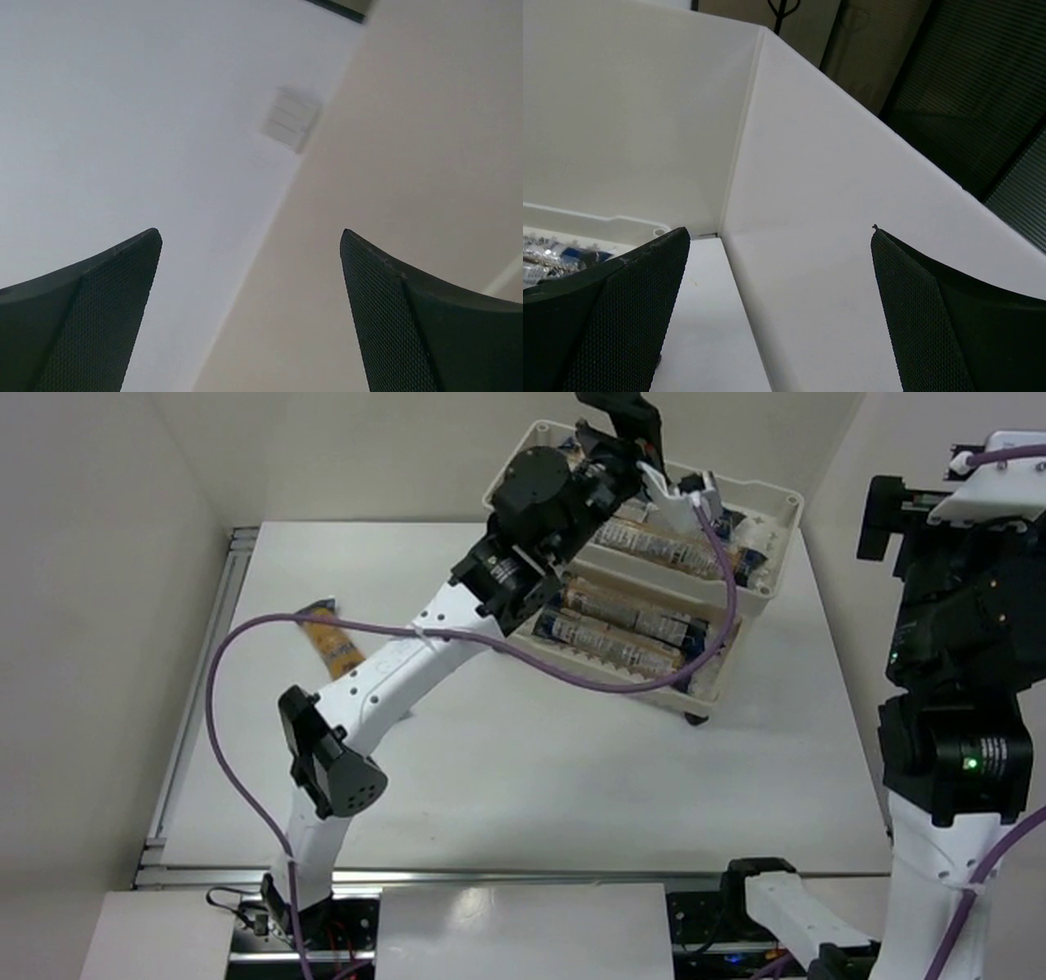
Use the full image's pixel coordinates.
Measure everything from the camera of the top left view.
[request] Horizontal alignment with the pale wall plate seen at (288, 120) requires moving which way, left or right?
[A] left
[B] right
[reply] [B] right
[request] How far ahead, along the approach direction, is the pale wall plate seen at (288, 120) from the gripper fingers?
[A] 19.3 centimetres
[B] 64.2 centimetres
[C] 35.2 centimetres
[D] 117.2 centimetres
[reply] [C] 35.2 centimetres
